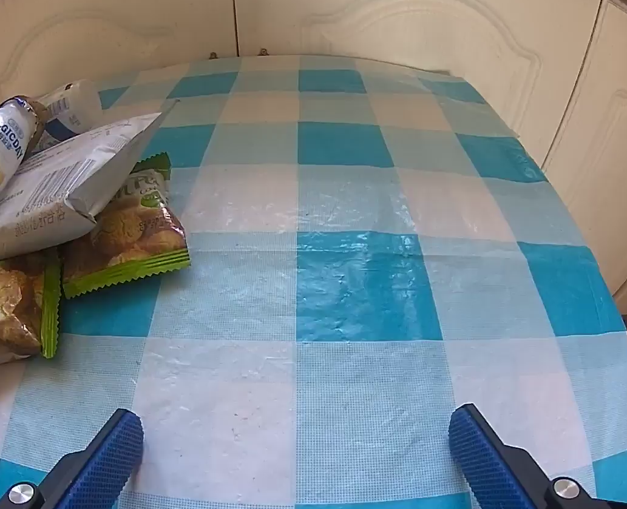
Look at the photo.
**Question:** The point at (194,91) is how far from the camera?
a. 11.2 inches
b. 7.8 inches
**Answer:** a. 11.2 inches

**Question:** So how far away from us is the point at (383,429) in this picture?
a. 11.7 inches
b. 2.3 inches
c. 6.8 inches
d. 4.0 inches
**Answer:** d. 4.0 inches

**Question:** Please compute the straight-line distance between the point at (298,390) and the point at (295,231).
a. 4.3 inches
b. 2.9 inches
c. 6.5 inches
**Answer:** b. 2.9 inches

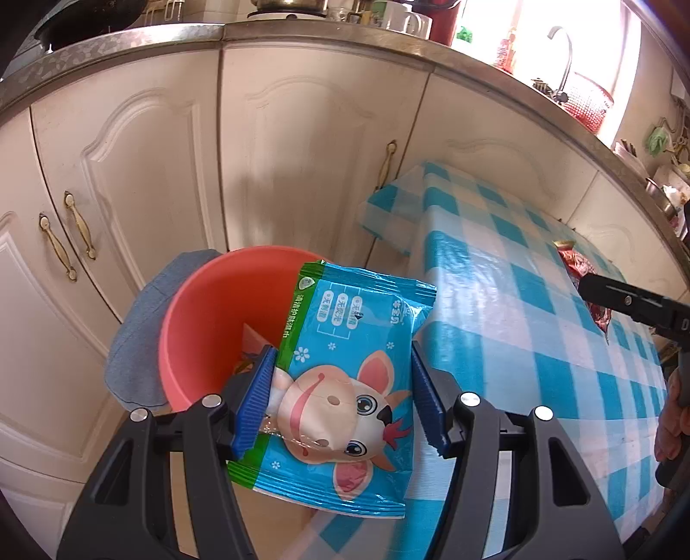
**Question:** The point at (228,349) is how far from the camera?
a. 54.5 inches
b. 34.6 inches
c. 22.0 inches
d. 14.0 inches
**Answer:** d. 14.0 inches

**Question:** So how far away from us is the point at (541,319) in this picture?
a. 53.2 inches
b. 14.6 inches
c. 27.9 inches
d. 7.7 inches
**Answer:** d. 7.7 inches

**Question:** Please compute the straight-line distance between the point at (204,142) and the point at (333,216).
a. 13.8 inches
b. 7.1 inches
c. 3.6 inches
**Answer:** a. 13.8 inches

